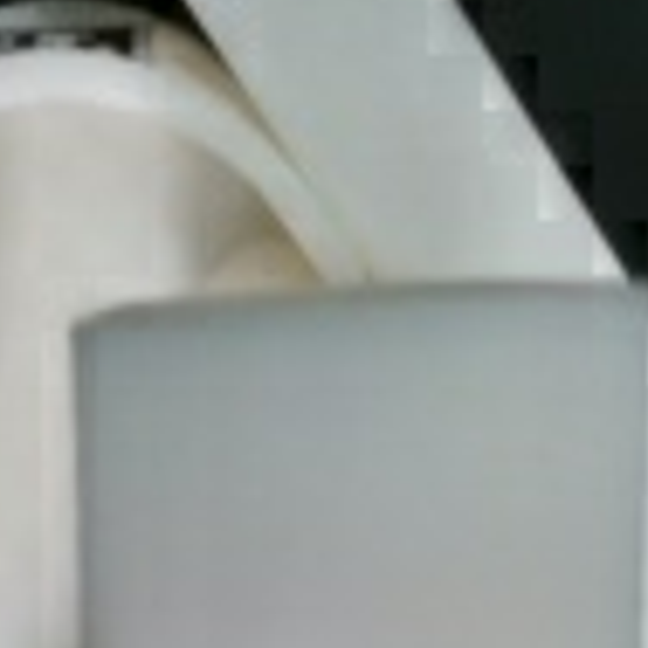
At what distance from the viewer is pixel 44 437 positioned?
0.499 feet

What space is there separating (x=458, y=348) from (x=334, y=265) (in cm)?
5.7

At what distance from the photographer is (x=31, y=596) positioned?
0.511 feet

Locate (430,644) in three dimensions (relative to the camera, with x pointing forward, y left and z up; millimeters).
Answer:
(77, -7, -13)

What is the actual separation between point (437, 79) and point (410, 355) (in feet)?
0.192

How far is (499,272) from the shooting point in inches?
5.35

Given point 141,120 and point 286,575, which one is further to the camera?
point 141,120

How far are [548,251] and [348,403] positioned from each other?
0.221ft

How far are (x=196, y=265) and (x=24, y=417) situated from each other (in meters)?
0.027

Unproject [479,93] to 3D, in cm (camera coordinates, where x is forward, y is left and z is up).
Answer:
(13.1, -1.9, 1.6)

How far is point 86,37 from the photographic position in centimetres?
13.1

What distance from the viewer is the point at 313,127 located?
12.9cm

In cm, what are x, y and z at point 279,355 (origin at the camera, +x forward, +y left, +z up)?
(7.4, 0.3, -0.1)

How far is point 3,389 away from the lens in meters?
0.150

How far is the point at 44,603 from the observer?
15.6 centimetres

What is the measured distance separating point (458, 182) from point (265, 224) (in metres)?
0.029

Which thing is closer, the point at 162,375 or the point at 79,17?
the point at 162,375

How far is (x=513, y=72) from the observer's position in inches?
6.43

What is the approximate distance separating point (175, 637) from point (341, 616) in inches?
0.45

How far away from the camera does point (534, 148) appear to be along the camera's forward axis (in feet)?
0.438
